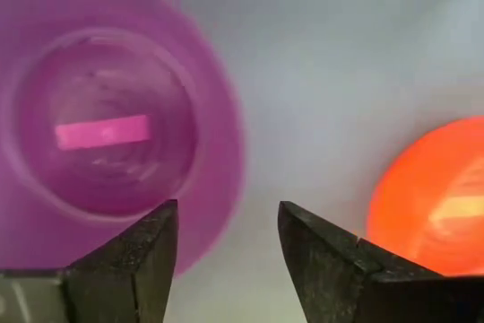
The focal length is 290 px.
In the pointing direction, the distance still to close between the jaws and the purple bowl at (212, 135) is 4.2 centimeters.
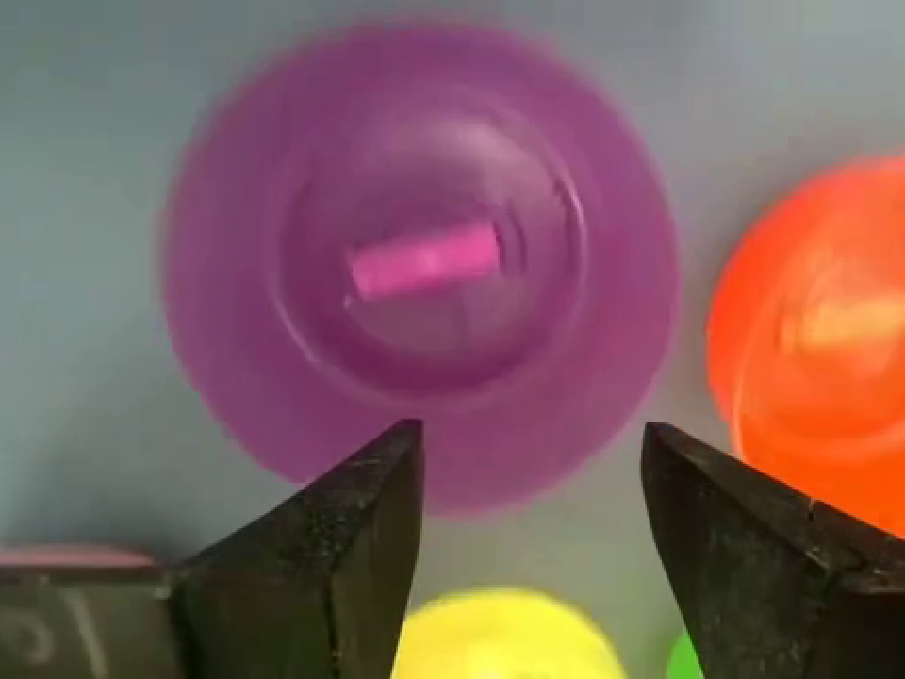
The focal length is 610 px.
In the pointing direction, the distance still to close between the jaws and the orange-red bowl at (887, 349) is 9.2 centimeters.
